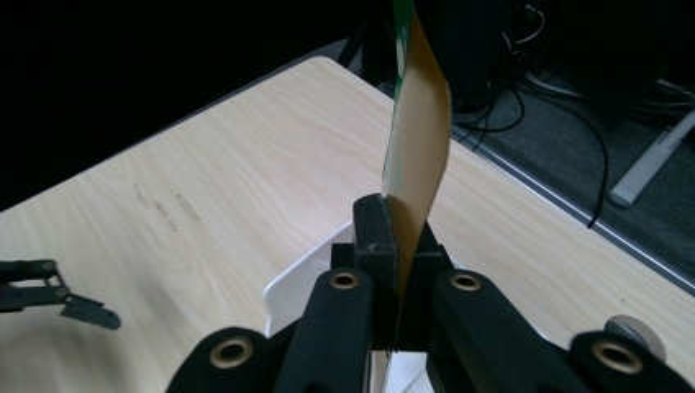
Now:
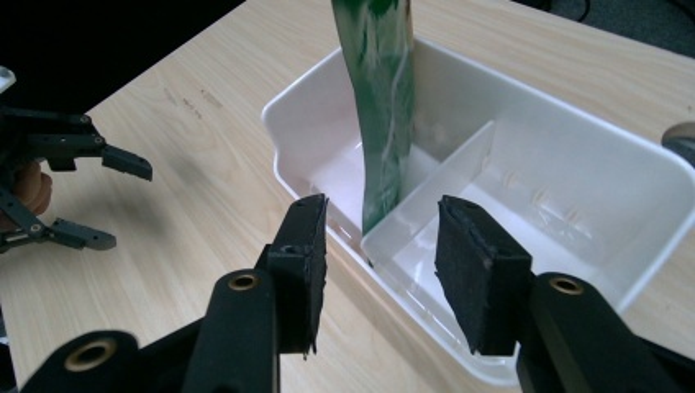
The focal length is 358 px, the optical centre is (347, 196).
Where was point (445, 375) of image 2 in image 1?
out of view
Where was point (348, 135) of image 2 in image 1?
hidden
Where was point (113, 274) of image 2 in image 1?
out of view
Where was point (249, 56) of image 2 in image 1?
[233, 164]
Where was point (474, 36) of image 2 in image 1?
[452, 190]
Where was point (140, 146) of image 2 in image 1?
[100, 253]
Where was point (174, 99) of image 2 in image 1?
[145, 199]
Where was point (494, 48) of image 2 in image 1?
[469, 206]
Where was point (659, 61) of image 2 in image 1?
[600, 249]
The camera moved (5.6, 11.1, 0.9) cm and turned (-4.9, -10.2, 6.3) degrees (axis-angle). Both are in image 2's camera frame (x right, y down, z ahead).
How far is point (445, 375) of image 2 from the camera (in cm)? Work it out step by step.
In image 1: out of view, so can't triangulate
Depth ~ 23.0 cm
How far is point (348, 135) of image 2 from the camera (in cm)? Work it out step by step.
In image 1: hidden, so can't triangulate
Depth ~ 33.0 cm
